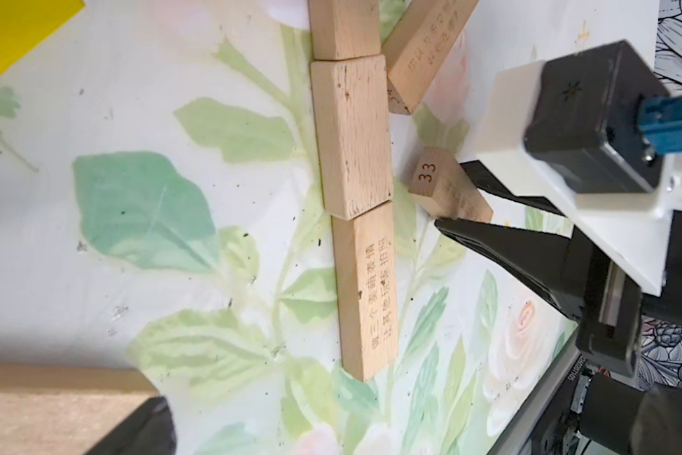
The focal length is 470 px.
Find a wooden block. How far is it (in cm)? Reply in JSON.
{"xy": [427, 29], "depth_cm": 21.4}
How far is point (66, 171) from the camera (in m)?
0.126
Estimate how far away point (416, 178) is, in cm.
24.1
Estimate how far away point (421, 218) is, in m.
0.254
